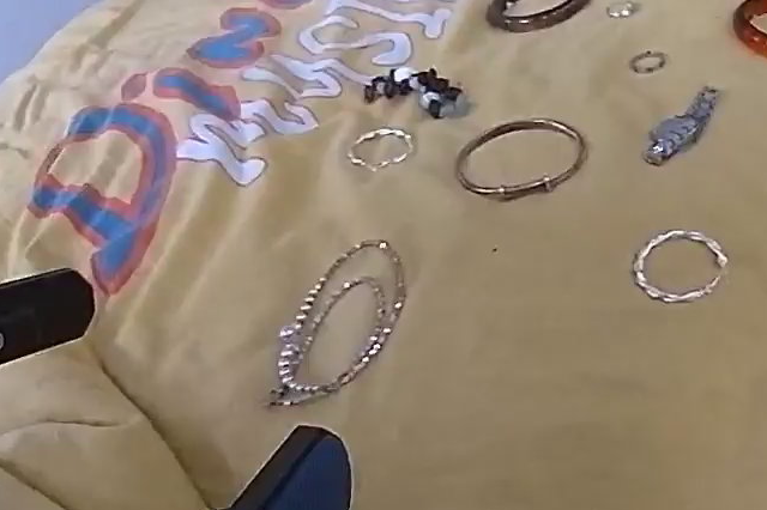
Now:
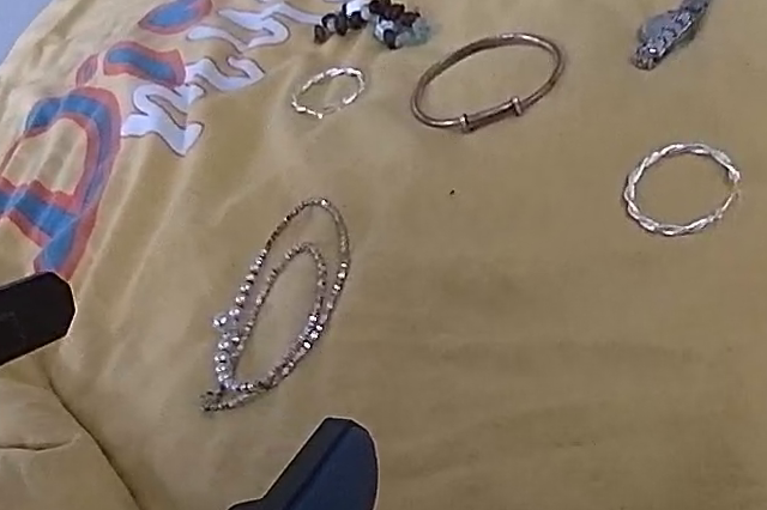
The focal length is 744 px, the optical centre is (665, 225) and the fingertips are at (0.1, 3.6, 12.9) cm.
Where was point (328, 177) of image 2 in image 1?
[383, 224]
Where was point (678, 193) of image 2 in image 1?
[677, 270]
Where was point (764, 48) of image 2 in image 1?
[754, 156]
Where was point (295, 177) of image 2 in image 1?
[351, 220]
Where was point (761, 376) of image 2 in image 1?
[734, 415]
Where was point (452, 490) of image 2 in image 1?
[484, 481]
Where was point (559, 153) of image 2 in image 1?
[582, 228]
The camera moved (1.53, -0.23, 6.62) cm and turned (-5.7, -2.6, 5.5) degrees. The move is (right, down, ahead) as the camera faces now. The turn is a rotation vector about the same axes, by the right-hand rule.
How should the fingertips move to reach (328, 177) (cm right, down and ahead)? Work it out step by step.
Same point in image 1: (383, 224)
Lens distortion: too large to triangulate
Depth by eye ~ 28.6 cm
Right of the camera ~ -14.0 cm
Down from the camera ~ -2.0 cm
From the fingertips = (right, down, depth) - fingertips = (-14.0, -2.0, 28.6) - (0.1, 3.6, 12.9) = (-14.1, -5.6, 15.7) cm
Would the fingertips close on that exact spot? no
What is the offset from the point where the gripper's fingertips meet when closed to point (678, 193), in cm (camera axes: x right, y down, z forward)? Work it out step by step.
Same point in image 1: (677, 270)
Lens distortion: small
Without the rotation = (677, 270) rotated by (5.7, 2.6, -5.5) degrees = (711, 193)
Disparity in x = 711 - 678 = 33 px
Pixels from centre = 711 - 665 = 46 px
Depth = (focal length * move right - pixels from centre * move ahead) / disparity = (744 * 1.53 - 46 * 6.62) / 33 = (1138.32 - 304.52) / 33 = 833.8 / 33 = 25.3 cm
Right of the camera = (x - centre x) * depth / focal length = (678 - 665) * 25.3 / 744 = 0.4 cm
Down from the camera = (y - centre y) * depth / focal length = (193 - 225) * 25.3 / 744 = -1.1 cm
From the fingertips = (right, down, depth) - fingertips = (0.4, -1.1, 25.3) - (0.1, 3.6, 12.9) = (0.3, -4.7, 12.4) cm
Would the fingertips close on that exact spot? no
